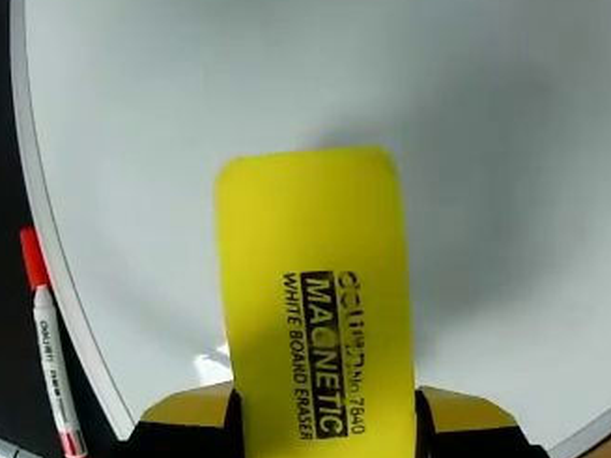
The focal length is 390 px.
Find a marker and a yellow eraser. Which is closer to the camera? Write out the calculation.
Marker: pixel (34, 266), depth ≈ 18.7 cm
Yellow eraser: pixel (309, 221), depth ≈ 9.9 cm
Comparison: 9.9 < 18.7
Closer: yellow eraser
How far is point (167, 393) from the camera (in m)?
0.18
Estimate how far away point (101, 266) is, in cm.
18.7
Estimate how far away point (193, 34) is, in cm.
19.3
